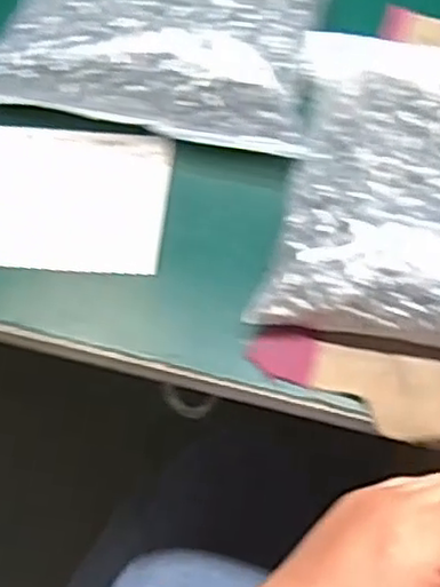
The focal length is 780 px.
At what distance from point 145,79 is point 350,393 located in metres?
0.193

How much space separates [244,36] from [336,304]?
15.6cm

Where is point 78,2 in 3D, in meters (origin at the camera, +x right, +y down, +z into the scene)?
(-0.077, -0.158, 0.423)

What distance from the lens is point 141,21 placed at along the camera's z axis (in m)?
0.412

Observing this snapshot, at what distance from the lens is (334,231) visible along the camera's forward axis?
365 millimetres

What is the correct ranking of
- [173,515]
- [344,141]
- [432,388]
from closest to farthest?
1. [432,388]
2. [344,141]
3. [173,515]

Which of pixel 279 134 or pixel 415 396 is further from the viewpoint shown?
pixel 279 134

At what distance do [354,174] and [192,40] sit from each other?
0.370 feet

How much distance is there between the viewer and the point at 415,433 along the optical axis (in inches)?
13.94

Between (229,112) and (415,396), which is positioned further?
(229,112)

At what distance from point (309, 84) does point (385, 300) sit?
0.143m

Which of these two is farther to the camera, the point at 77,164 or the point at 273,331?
the point at 77,164

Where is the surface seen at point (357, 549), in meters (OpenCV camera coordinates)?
(0.051, 0.095, 0.288)

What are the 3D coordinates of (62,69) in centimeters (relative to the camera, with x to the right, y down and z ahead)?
(-8.3, -11.9, 41.3)

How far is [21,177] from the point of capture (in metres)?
0.421

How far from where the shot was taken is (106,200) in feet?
1.370

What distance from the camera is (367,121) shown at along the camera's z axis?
0.399 metres

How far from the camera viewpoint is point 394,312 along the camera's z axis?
1.159 feet

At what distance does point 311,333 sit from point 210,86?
140 mm

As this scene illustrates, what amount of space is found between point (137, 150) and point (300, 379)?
15.7cm

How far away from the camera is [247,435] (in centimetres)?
80.1

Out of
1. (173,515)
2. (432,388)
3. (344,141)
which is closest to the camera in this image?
(432,388)

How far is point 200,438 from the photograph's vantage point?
0.797 metres
